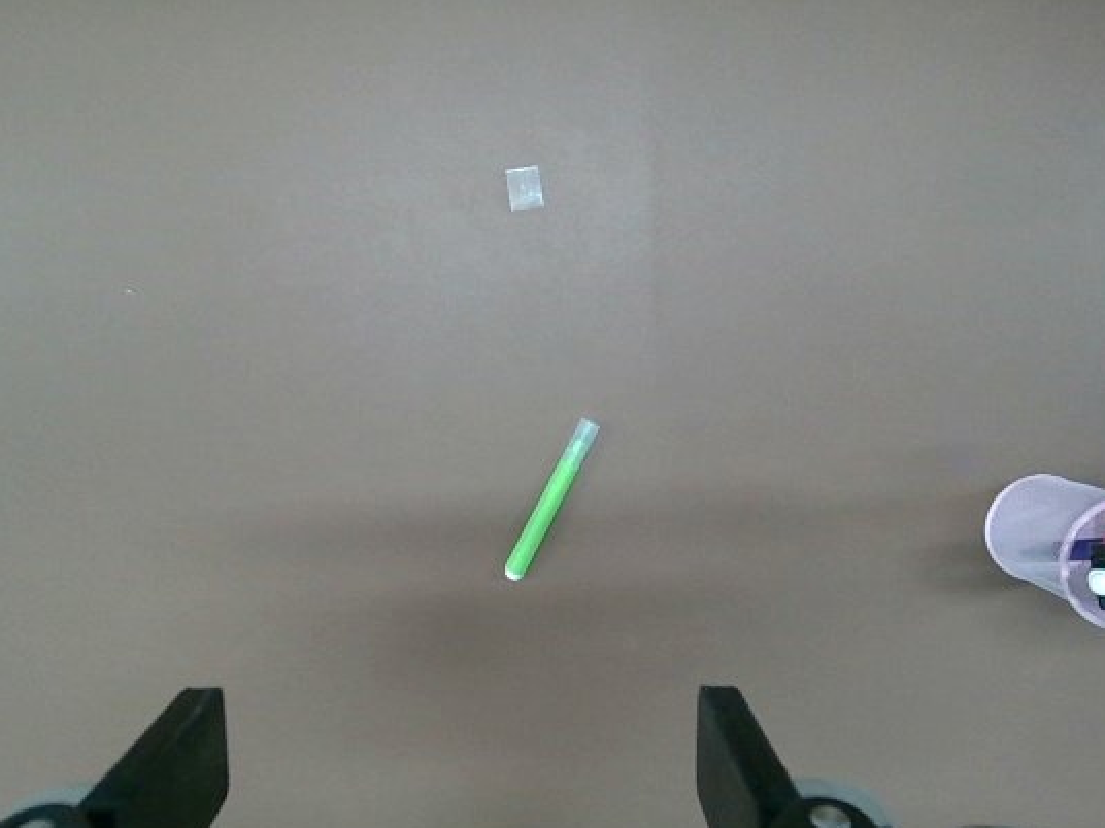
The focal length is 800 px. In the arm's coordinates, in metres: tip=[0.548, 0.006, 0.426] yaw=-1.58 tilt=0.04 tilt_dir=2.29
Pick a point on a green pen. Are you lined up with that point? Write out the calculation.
Green pen: at (549, 501)
Where the gripper would land: (517, 419)
Gap right in the image ~ 0.023 m
Gap up in the image ~ -0.061 m
Image right, in the arm's axes = (cos(yaw), sin(yaw)) = (cos(-1.58), sin(-1.58)) = (-0.009, -1.000)
Image up, in the arm's axes = (-sin(yaw), cos(yaw)) = (1.000, -0.009)
Move = gap right * image right + gap up * image up = 0.023 * (-0.009, -1.000) + (-0.061) * (1.000, -0.009) = (-0.061, -0.022) m
New position = tip + move = (0.548, 0.006) + (-0.061, -0.022) = (0.487, -0.016) m
Distance to move = sqrt((-0.061)**2 + (-0.022)**2) = 0.065 m
Lined up (within 0.02 m)? 0.065 >= 0.02, so no
